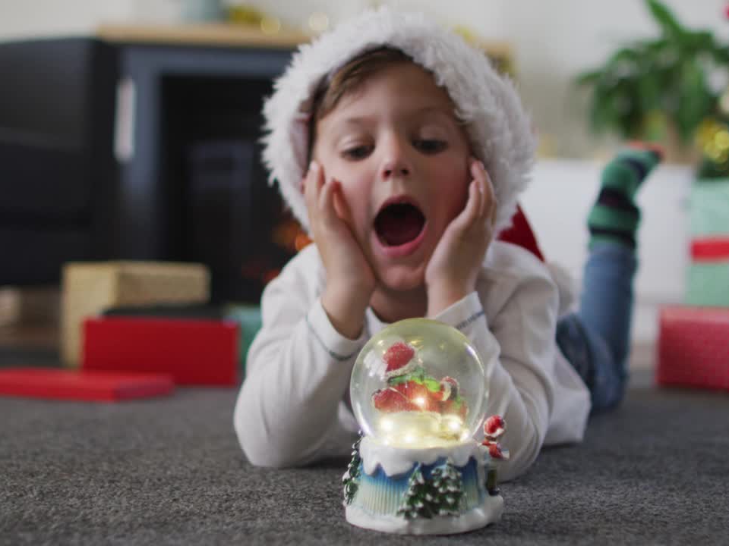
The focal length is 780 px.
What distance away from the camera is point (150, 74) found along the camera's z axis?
2441 mm

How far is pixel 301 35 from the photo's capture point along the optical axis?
98.0 inches

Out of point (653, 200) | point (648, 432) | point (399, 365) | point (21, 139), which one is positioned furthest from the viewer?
point (653, 200)

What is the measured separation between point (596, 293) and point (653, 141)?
1.40m

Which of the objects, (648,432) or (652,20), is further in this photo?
(652,20)

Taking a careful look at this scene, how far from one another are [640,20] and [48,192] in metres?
2.18

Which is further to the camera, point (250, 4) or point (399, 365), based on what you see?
point (250, 4)

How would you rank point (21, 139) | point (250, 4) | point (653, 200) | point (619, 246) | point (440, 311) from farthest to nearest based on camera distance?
1. point (250, 4)
2. point (653, 200)
3. point (21, 139)
4. point (619, 246)
5. point (440, 311)

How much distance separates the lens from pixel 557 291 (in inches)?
32.1

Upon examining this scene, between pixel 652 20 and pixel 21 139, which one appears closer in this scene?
pixel 21 139

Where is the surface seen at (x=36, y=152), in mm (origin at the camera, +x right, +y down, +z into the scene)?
(-724, -266, 1744)

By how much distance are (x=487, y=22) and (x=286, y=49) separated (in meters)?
0.83

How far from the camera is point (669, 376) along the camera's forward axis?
1.50 meters

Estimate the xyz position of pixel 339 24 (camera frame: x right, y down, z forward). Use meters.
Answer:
(-0.03, -0.26, 0.81)

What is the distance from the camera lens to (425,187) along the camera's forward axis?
73 centimetres

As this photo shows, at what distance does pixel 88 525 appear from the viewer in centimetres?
53

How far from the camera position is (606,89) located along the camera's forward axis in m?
2.47

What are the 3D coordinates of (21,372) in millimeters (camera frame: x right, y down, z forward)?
(-582, 170, 1341)

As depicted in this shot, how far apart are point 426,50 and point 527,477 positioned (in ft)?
1.35

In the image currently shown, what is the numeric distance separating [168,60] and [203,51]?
109 mm

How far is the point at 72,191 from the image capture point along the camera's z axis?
1.83m

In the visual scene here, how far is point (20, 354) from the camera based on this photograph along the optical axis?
1898 millimetres

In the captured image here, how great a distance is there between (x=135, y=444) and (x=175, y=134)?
1.90m
